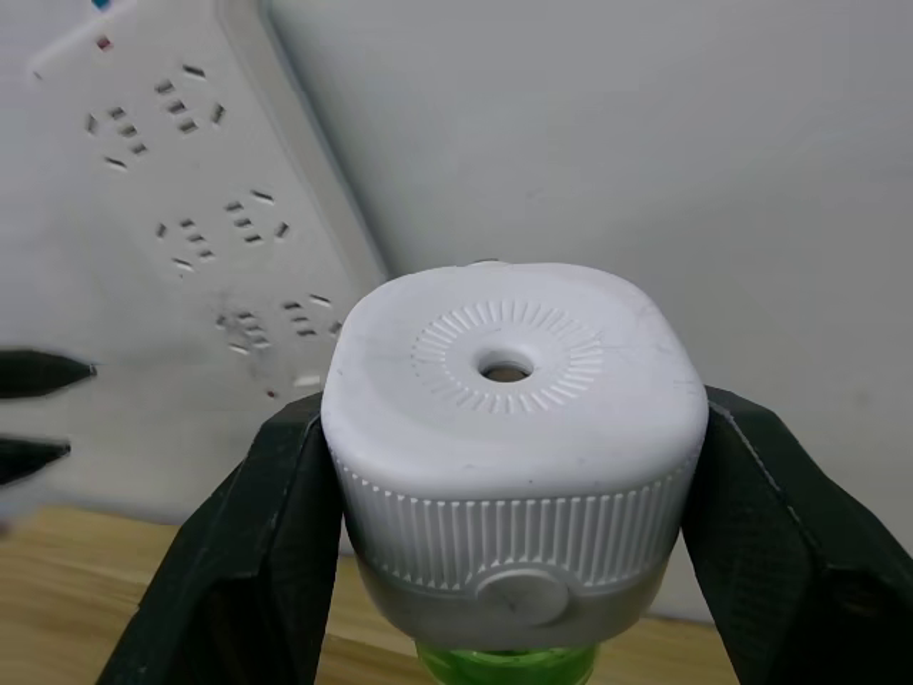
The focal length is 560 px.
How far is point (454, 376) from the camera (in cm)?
8.3
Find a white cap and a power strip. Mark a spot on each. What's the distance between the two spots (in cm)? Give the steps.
White cap: at (515, 507), depth ~ 6.7 cm
Power strip: at (173, 93), depth ~ 17.7 cm
Offset in the image plane ~ 14.0 cm
Depth offset = 17.7 - 6.7 = 11.0 cm
Straight-line distance = sqrt(offset in the image plane**2 + depth offset**2) = sqrt(14.0**2 + 11.0**2) = 17.8 cm
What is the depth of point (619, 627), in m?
0.083
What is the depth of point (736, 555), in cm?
7.2
